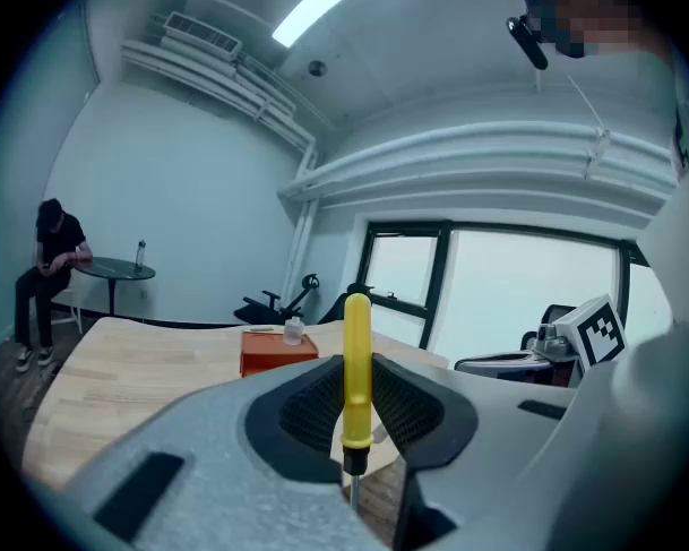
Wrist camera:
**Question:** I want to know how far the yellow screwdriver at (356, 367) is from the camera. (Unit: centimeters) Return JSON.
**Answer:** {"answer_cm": 9.7}

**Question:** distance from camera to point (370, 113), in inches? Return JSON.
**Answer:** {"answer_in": 67.1}

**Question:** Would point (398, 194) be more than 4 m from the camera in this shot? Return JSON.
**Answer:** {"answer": false}

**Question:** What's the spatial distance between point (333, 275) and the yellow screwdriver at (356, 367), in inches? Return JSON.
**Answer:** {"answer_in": 71.8}

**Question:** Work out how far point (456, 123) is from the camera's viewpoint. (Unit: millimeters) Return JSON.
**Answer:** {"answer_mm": 1049}

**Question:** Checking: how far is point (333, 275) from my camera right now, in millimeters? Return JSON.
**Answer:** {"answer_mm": 1914}

